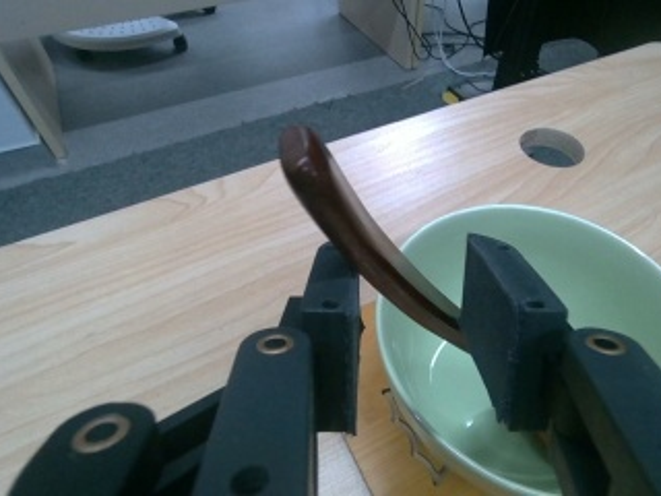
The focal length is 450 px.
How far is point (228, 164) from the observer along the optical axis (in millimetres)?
1271

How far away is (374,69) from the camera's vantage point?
1589 millimetres

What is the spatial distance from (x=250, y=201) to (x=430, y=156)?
13.6cm

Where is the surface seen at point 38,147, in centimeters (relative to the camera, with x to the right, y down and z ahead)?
(-78.5, -27.1, 126.9)

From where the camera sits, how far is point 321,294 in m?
0.082

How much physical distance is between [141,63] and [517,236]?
1770mm

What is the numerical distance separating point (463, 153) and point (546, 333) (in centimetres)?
27.9

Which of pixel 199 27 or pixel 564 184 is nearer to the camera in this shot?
pixel 564 184

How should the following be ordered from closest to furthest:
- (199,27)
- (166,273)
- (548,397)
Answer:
(548,397)
(166,273)
(199,27)

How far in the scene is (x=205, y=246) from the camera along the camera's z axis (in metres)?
0.281

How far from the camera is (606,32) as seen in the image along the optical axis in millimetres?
1264

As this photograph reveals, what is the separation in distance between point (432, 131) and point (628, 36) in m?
1.251

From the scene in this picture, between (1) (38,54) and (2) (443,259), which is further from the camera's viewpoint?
(1) (38,54)

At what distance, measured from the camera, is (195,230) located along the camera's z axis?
11.41 inches

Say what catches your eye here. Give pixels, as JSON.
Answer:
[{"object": "dark brown wooden spoon", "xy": [341, 207]}]

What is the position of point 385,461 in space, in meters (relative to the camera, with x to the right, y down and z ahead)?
(0.024, 0.092, 0.191)

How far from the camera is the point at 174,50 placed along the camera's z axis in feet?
5.622

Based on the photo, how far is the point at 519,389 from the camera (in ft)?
0.250
